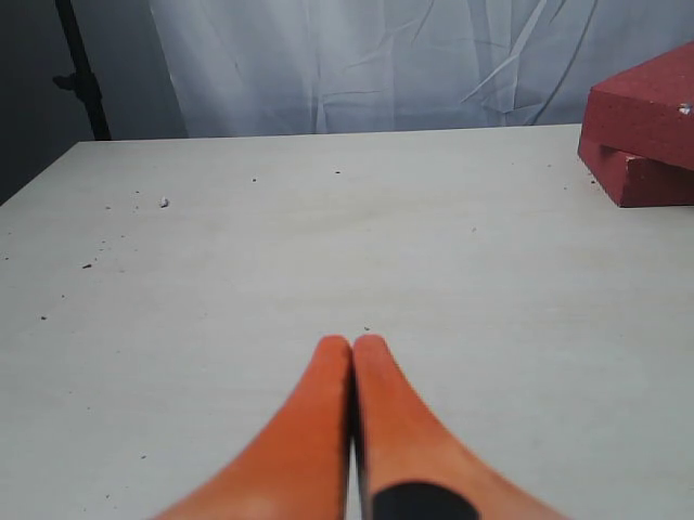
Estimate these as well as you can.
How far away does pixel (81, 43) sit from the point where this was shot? about 0.681 meters
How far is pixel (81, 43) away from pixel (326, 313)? about 0.524 meters
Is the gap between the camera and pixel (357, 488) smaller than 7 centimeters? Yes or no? no
